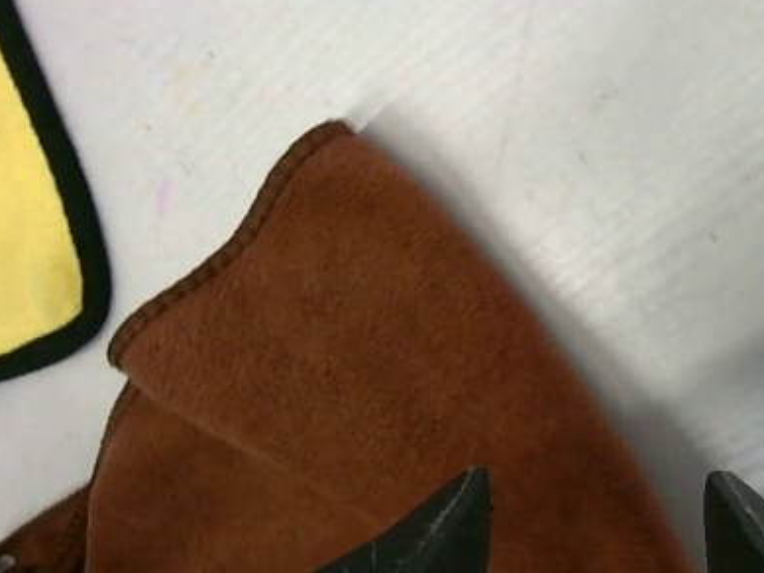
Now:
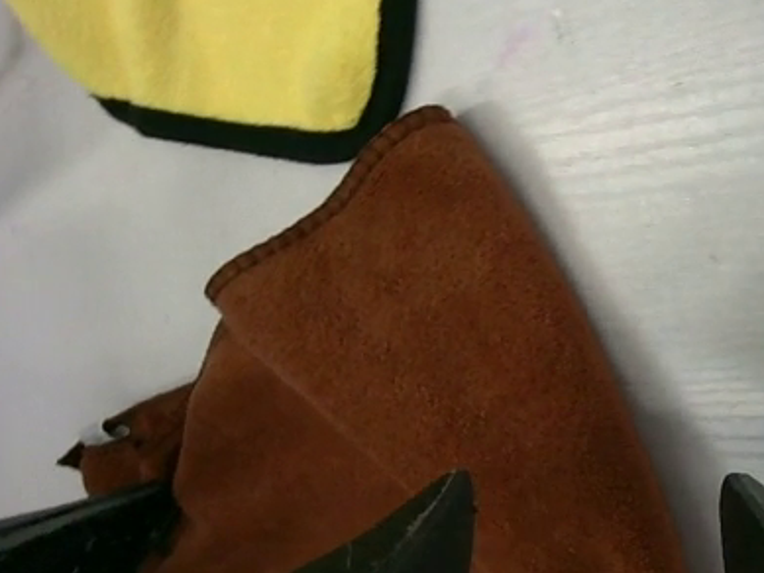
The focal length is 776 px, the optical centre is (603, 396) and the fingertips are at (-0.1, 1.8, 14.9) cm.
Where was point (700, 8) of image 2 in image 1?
[260, 112]
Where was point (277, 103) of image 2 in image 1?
[22, 323]
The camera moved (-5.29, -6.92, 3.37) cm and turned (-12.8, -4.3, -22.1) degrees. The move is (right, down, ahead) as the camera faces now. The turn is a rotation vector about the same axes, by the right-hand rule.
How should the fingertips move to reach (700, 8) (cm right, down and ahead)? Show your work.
Match in image 1: (260, 112)
Lens distortion: small
Corrected for the turn = (260, 112) rotated by (12.8, 4.3, 22.1) degrees = (465, -207)
Shift in x = 465 - 700 = -235 px
Pixels from centre = 465 - 603 = -138 px
Depth = (focal length * move right - pixels from centre * move ahead) / shift = (776 * (-5.29) - (-138) * 3.37) / (-235) = (-4105.04 - (-465.06)) / (-235) = -3639.98 / (-235) = 15.5 cm
Right of the camera = (x - centre x) * depth / focal length = (700 - 603) * 15.5 / 776 = 1.9 cm
Down from the camera = (y - centre y) * depth / focal length = (8 - 396) * 15.5 / 776 = -7.8 cm
From the fingertips = (right, down, depth) - fingertips = (1.9, -7.8, 15.5) - (-0.1, 1.8, 14.9) = (2.0, -9.6, 0.6) cm
Between the fingers? no
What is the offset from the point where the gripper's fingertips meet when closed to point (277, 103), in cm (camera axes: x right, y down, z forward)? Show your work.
Match in image 1: (22, 323)
Lens distortion: small
Corrected for the turn = (22, 323) rotated by (12.8, 4.3, 22.1) degrees = (170, -60)
Shift in y = -60 - 103 = -163 px
Pixels from centre = -60 - 396 = -456 px
Depth = (focal length * move down - pixels from centre * move ahead) / shift = (776 * (-6.92) - (-456) * 3.37) / (-163) = (-5369.92 - (-1536.72)) / (-163) = -3833.2 / (-163) = 23.5 cm
Right of the camera ≈ -10.0 cm
Down from the camera ≈ -9.0 cm
From the fingertips = (right, down, depth) - fingertips = (-10.0, -9.0, 23.5) - (-0.1, 1.8, 14.9) = (-9.9, -10.8, 8.6) cm
Between the fingers? no
